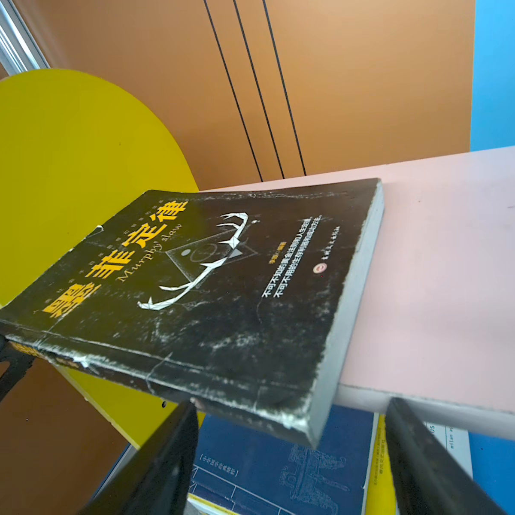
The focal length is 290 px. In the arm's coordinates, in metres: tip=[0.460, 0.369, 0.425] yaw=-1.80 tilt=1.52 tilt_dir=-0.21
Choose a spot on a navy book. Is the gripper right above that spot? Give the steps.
Navy book: pixel (255, 474)
Spot straight below the gripper: (287, 414)
Error right in the image ≈ -0.092 m
Error up in the image ≈ 0.081 m (as if seen from straight overhead; perspective puts the point's pixel below the landing spot)
Image right, in the arm's axes = (cos(yaw), sin(yaw)) = (cos(-1.80), sin(-1.80)) = (-0.227, -0.974)
Image up, in the arm's axes = (-sin(yaw), cos(yaw)) = (0.974, -0.227)
Move = error right × image right + error up × image up = -0.092 × (-0.227, -0.974) + 0.081 × (0.974, -0.227) = (0.100, 0.071) m
New position = tip + move = (0.460, 0.369) + (0.100, 0.071) = (0.560, 0.440) m
Length of the move = √(0.100² + 0.071²) = 0.123 m
Lined up (within 0.02 m)? 0.123 ≥ 0.02, so no
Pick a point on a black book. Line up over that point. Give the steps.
Black book: pixel (201, 301)
Spot straight below the gripper: (287, 414)
Error right in the image ≈ -0.032 m
Error up in the image ≈ 0.041 m
Image right, in the arm's axes = (cos(yaw), sin(yaw)) = (cos(-1.80), sin(-1.80)) = (-0.227, -0.974)
Image up, in the arm's axes = (-sin(yaw), cos(yaw)) = (0.974, -0.227)
Move = error right × image right + error up × image up = -0.032 × (-0.227, -0.974) + 0.041 × (0.974, -0.227) = (0.047, 0.022) m
New position = tip + move = (0.460, 0.369) + (0.047, 0.022) = (0.507, 0.391) m
Length of the move = √(0.047² + 0.022²) = 0.052 m
Lined up to begin with (within 0.02 m)? 0.052 ≥ 0.02, so no
